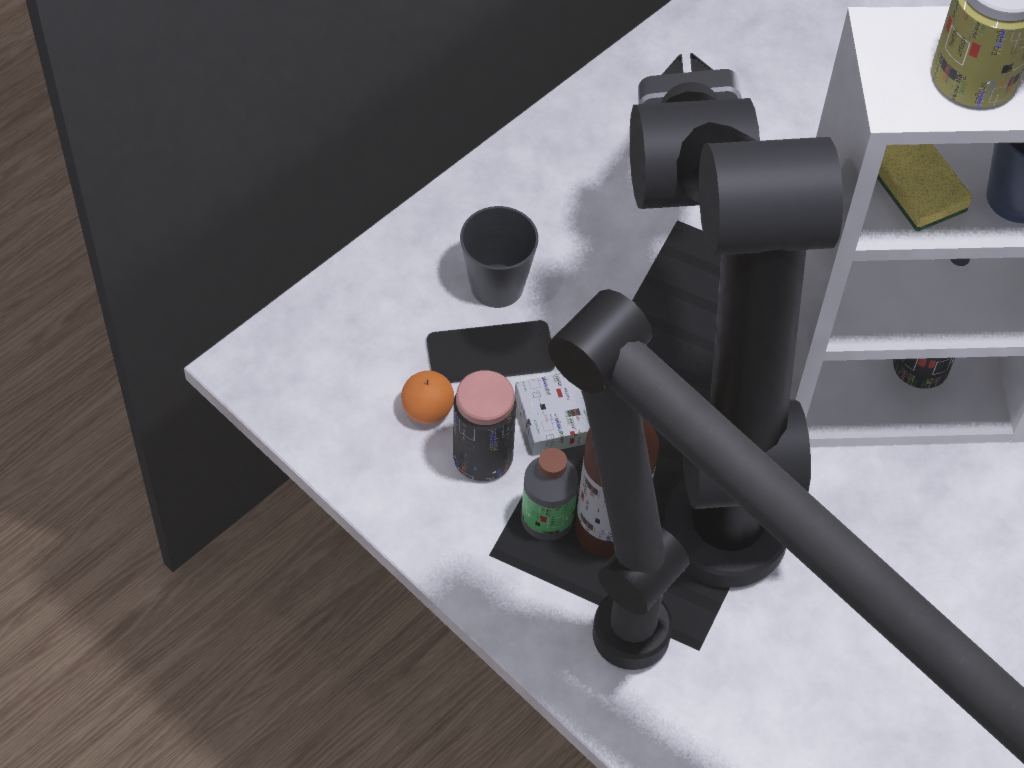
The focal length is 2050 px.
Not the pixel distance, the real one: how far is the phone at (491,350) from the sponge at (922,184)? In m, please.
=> Approximately 0.58 m
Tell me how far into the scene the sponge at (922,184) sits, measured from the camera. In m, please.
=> Approximately 2.03 m
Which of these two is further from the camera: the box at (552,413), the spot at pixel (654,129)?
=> The box at (552,413)
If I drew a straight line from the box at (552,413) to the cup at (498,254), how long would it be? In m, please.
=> Approximately 0.24 m
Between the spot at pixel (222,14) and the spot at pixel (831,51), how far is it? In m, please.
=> Approximately 0.86 m
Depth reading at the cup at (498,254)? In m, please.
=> Approximately 2.45 m
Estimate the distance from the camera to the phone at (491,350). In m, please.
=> Approximately 2.39 m
